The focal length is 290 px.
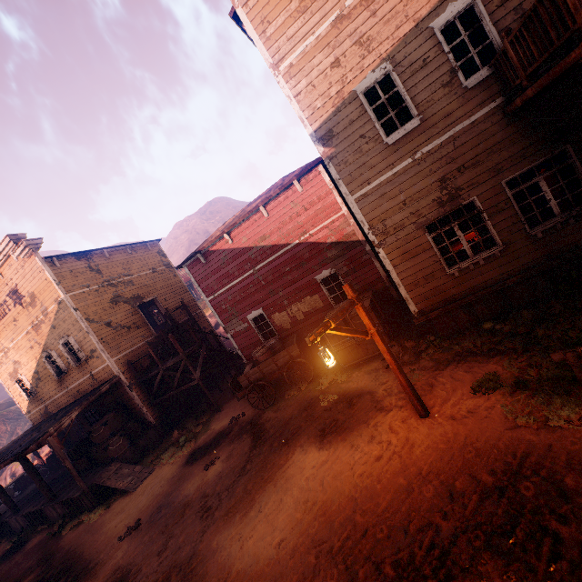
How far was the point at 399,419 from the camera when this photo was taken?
22.0ft

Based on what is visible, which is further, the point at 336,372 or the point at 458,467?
the point at 336,372

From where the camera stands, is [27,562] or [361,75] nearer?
[361,75]

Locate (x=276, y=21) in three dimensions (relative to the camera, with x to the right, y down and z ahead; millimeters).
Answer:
(-373, -7137, 7703)

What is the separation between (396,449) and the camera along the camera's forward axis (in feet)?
19.6

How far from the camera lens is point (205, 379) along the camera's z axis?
19578 mm

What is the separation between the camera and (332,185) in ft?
36.6

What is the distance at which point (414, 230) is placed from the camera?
8039 mm

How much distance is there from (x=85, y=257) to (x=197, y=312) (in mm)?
7892

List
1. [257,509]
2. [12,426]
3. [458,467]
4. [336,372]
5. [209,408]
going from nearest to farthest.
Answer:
[458,467]
[257,509]
[336,372]
[209,408]
[12,426]

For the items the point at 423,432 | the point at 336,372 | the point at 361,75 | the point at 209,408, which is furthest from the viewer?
the point at 209,408

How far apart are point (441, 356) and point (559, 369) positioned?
2860 mm

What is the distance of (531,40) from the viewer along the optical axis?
5.03 metres

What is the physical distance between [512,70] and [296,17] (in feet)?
17.4

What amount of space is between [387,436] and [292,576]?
10.0ft

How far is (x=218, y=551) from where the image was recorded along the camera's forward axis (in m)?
6.16

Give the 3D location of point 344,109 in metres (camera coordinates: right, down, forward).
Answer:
(1.42, -4.85, 7.78)

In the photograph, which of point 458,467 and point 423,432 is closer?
point 458,467

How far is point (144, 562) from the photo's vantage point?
721 centimetres

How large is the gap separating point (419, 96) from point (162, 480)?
1482 centimetres

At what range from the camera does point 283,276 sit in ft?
42.1

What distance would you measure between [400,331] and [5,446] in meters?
24.0

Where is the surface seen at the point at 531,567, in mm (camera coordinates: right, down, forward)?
(2736, 3150, 3311)
